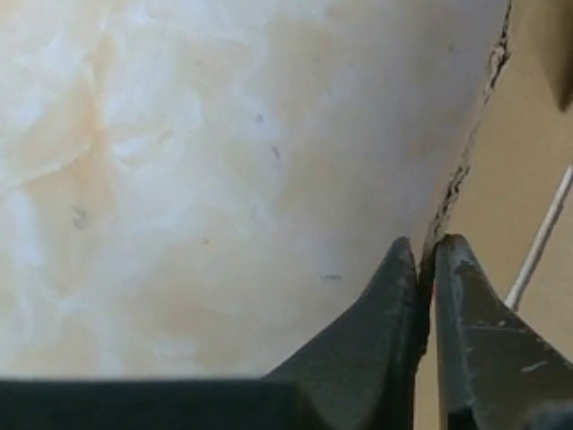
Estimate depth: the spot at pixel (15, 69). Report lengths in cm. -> 27.1 cm
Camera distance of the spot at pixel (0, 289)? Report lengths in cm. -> 27.4 cm
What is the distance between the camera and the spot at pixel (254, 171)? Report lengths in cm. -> 26.0 cm
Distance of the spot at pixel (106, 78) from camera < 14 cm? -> no
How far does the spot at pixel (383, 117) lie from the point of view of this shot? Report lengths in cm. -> 25.3 cm
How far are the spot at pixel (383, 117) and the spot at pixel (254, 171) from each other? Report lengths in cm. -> 4.5 cm
